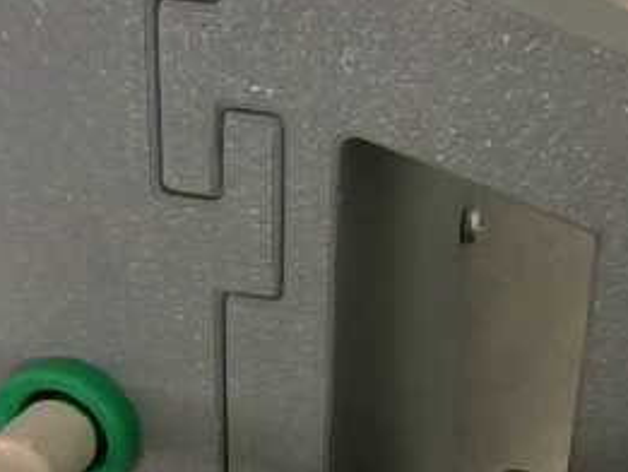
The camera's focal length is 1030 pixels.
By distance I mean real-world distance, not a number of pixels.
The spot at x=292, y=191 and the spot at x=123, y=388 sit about 0.028 m from each other.
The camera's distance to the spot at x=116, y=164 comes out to 0.100 m.
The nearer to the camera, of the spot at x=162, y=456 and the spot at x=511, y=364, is the spot at x=162, y=456.
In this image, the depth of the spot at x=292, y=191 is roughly 0.094 m.
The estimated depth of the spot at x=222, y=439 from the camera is 0.104 m.
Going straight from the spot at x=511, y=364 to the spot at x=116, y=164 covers 0.105 m.
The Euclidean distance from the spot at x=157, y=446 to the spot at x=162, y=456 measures 0.001 m.
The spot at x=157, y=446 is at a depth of 0.107 m.
